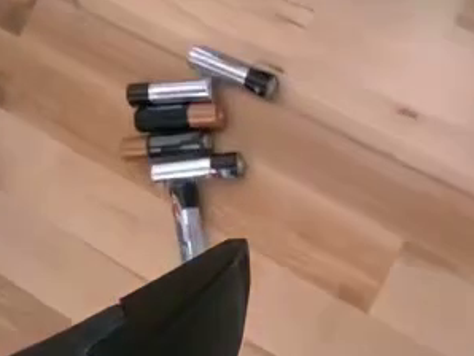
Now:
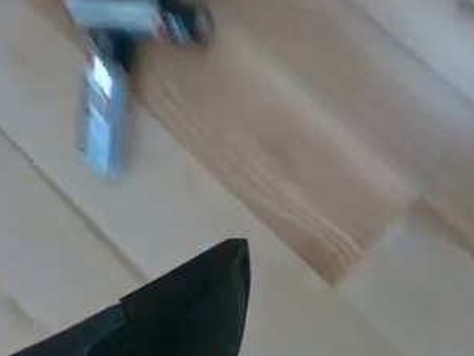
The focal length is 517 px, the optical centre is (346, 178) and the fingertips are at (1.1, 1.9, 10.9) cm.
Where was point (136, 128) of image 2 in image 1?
[209, 240]
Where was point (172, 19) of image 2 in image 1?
[218, 164]
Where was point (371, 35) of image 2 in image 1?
[350, 146]
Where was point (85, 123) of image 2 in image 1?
[183, 250]
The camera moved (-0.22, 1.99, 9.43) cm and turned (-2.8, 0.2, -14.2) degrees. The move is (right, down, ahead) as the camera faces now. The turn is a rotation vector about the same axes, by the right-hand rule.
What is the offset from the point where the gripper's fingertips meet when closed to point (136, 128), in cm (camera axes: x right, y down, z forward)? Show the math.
In image 1: (209, 240)
Lens distortion: small
Without the rotation = (209, 240) rotated by (2.8, -0.2, 14.2) degrees = (200, 179)
Parallax in x = 200 - 136 = 64 px
Pixels from centre = 200 - 346 = -146 px
Depth = (focal length × move right - pixels from centre × move ahead) / parallax = (517 × (-0.22) - (-146) × 9.43) / 64 = (-113.74 - (-1376.78)) / 64 = 1263.04 / 64 = 19.7 cm
Right of the camera = (x - centre x) × depth / focal length = (136 - 346) × 19.7 / 517 = -8.0 cm
Down from the camera = (y - centre y) × depth / focal length = (128 - 178) × 19.7 / 517 = -1.9 cm
Offset = (right, down, depth) - fingertips = (-8.0, -1.9, 19.7) - (1.1, 1.9, 10.9) = (-9.1, -3.8, 8.8) cm
Between the fingers? no
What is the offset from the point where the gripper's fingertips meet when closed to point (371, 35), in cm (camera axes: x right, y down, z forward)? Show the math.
In image 1: (350, 146)
Lens distortion: small
Without the rotation = (350, 146) rotated by (2.8, -0.2, 14.2) degrees = (359, 123)
Parallax in y = 123 - 35 = 88 px
Pixels from centre = 123 - 178 = -55 px
Depth = (focal length × move down - pixels from centre × move ahead) / parallax = (517 × 1.99 - (-55) × 9.43) / 88 = (1028.83 - (-518.65)) / 88 = 1547.48 / 88 = 17.6 cm
Right of the camera = (x - centre x) × depth / focal length = (371 - 346) × 17.6 / 517 = 0.9 cm
Down from the camera = (y - centre y) × depth / focal length = (35 - 178) × 17.6 / 517 = -4.9 cm
Offset = (right, down, depth) - fingertips = (0.9, -4.9, 17.6) - (1.1, 1.9, 10.9) = (-0.2, -6.8, 6.7) cm
Between the fingers? no
